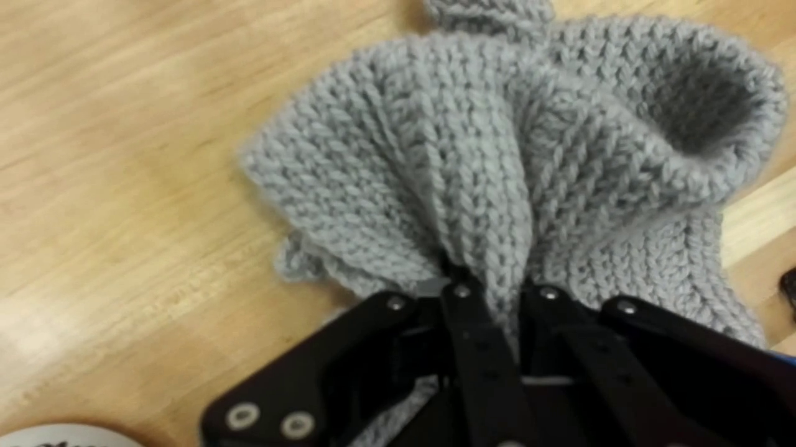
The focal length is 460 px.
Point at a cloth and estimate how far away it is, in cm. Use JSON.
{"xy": [460, 137], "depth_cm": 12.9}
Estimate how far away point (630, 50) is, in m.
0.15
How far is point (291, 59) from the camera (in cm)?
14.6
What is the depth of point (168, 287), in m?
0.15
